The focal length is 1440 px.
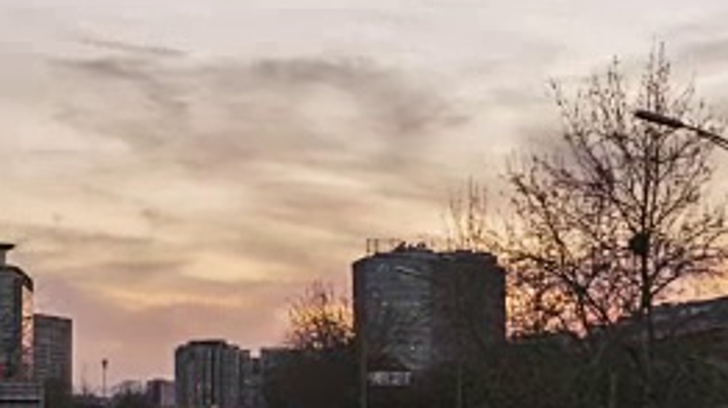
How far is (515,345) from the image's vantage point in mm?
62031

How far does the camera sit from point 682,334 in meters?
55.4

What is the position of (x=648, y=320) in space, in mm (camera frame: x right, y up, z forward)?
(8784, -3656, 45803)

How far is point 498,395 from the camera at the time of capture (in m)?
63.9

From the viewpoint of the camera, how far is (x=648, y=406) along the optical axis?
44663 mm

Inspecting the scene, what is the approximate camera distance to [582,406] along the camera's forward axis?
177ft

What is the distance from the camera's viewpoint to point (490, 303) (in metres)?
76.8

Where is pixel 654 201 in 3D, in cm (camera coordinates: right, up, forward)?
(913, 5, 4700)

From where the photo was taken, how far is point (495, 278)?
7472 cm

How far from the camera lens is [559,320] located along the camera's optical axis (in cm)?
5285

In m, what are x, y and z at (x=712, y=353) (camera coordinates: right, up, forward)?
(14.60, -6.37, 62.35)

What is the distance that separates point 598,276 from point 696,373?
4632mm

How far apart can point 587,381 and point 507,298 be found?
17074 millimetres

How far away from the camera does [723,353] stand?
64.1 meters
